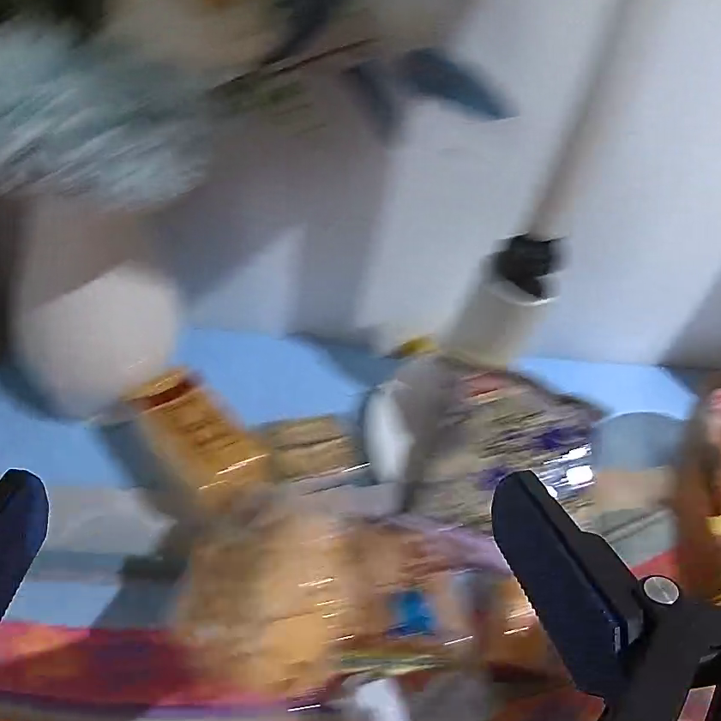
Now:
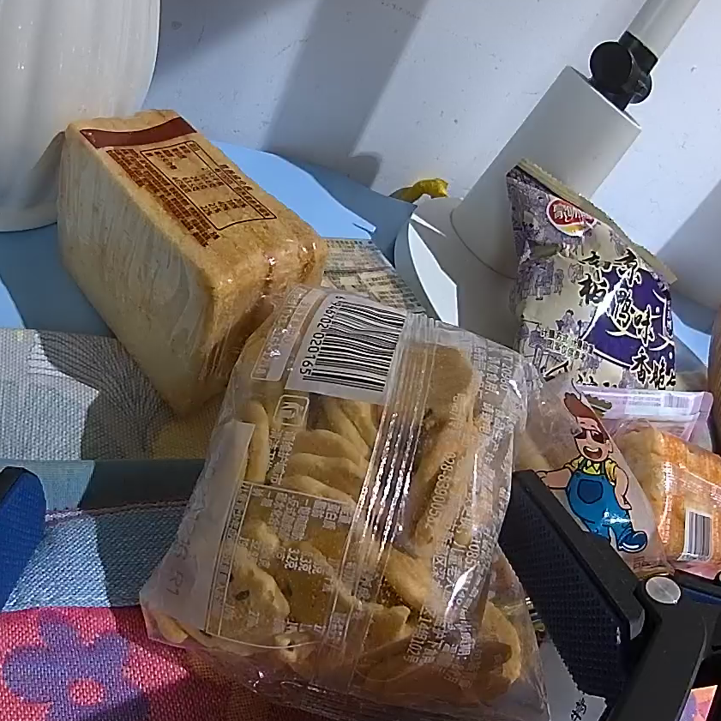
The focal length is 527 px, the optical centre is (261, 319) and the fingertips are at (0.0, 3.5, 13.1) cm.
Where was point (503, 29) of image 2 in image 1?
[451, 219]
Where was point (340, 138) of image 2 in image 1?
[340, 320]
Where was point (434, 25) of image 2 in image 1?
[392, 231]
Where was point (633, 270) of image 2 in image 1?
[539, 423]
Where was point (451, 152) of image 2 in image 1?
[436, 312]
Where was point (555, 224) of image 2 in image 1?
[467, 397]
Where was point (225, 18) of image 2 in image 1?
[235, 257]
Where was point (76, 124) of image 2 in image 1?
[130, 392]
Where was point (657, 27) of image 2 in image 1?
[546, 218]
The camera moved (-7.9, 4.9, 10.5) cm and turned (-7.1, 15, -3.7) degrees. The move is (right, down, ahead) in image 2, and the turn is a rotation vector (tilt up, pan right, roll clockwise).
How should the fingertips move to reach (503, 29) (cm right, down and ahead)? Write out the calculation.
In image 1: (451, 219)
Lens distortion: too large to triangulate
Estimated depth ≈ 21.2 cm
Right of the camera ≈ 12.0 cm
Down from the camera ≈ -14.3 cm
From the fingertips = (right, down, depth) - fingertips = (12.0, -14.3, 21.2) - (0.0, 3.5, 13.1) = (12.0, -17.8, 8.1) cm
Is that point where the fingertips would close? no
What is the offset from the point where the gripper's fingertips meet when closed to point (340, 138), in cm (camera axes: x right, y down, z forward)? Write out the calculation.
In image 1: (340, 320)
Lens distortion: small
With the camera's turn undone = (340, 320) rotated by (7.1, -15, 3.7) degrees = (203, 255)
Parallax in x = 203 - 340 = -137 px
Pixels from centre = 203 - 261 = -58 px
Depth = (focal length · move right - pixels from centre · move ahead) / parallax = (527 · (-7.9) - (-58) · 10.5) / (-137) = (-4163.3 - (-609)) / (-137) = -3554.3 / (-137) = 25.9 cm
Right of the camera ≈ 4.1 cm
Down from the camera ≈ -9.3 cm
From the fingertips = (right, down, depth) - fingertips = (4.1, -9.3, 25.9) - (0.0, 3.5, 13.1) = (4.1, -12.8, 12.8) cm
Is that point where the fingertips would close? no
